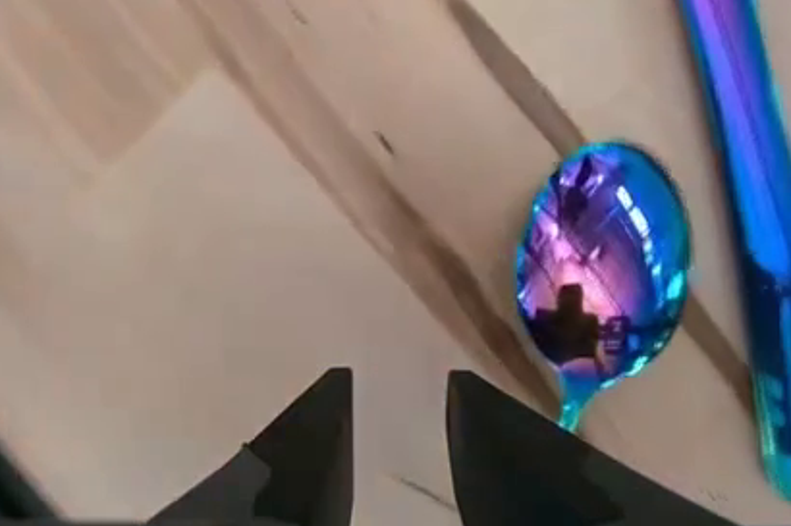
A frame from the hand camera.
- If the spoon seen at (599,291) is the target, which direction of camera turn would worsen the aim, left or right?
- left
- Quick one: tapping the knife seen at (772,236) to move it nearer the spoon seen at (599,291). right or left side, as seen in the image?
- right
